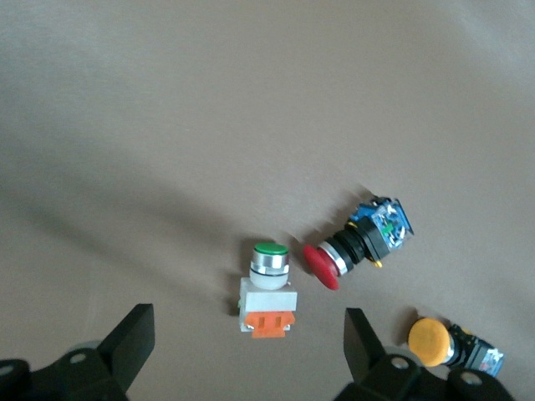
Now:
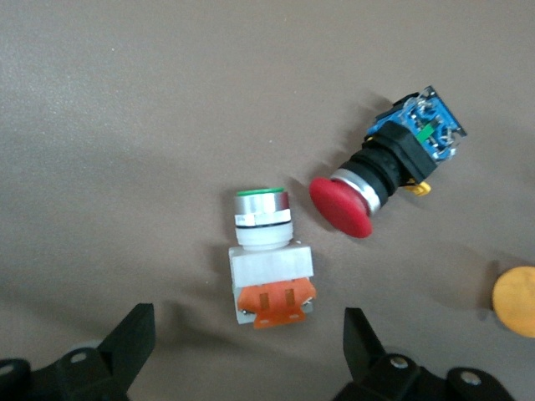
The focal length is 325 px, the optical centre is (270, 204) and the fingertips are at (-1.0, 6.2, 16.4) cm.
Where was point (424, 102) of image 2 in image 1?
[391, 209]
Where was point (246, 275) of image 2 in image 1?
[253, 305]
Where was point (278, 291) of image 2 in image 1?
[271, 317]
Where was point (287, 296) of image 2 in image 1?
[276, 321]
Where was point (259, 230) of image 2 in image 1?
[267, 277]
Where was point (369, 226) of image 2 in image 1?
[337, 285]
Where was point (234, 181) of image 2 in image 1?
[251, 233]
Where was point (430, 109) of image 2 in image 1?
[394, 214]
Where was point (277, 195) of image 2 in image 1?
[283, 257]
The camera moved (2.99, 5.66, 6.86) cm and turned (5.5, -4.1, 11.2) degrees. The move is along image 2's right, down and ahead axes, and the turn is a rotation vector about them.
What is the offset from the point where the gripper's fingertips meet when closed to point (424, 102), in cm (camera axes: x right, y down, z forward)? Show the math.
Match in image 1: (391, 209)
Lens distortion: small
Corrected for the turn = (391, 209) rotated by (-5.5, 4.1, -11.2) degrees = (420, 214)
Shift in y = 214 - 102 = 112 px
Pixels from centre = 214 - 204 = 10 px
Depth = (focal length · move down - pixels from centre · move ahead) / shift = (325 · 5.66 - 10 · 6.86) / 112 = (1839.5 - 68.6) / 112 = 1770.9 / 112 = 15.8 cm
Right of the camera = (x - centre x) · depth / focal length = (424 - 270) · 15.8 / 325 = 7.5 cm
Down from the camera = (y - centre y) · depth / focal length = (102 - 204) · 15.8 / 325 = -5.0 cm
From the fingertips = (right, down, depth) - fingertips = (7.5, -5.0, 15.8) - (-1.0, 6.2, 16.4) = (8.5, -11.2, -0.6) cm
Between the fingers? no
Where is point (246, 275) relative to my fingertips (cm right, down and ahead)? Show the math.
Match in image 1: (253, 305)
Lens distortion: small
Corrected for the turn = (253, 305) rotated by (-5.5, 4.1, -11.2) degrees = (300, 339)
Shift in y = 339 - 275 = 64 px
Pixels from centre = 339 - 204 = 135 px
Depth = (focal length · move down - pixels from centre · move ahead) / shift = (325 · 5.66 - 135 · 6.86) / 64 = (1839.5 - 926.1) / 64 = 913.4 / 64 = 14.3 cm
Right of the camera = (x - centre x) · depth / focal length = (246 - 270) · 14.3 / 325 = -1.1 cm
Down from the camera = (y - centre y) · depth / focal length = (275 - 204) · 14.3 / 325 = 3.1 cm
From the fingertips = (right, down, depth) - fingertips = (-1.1, 3.1, 14.3) - (-1.0, 6.2, 16.4) = (-0.1, -3.1, -2.1) cm
Between the fingers? no
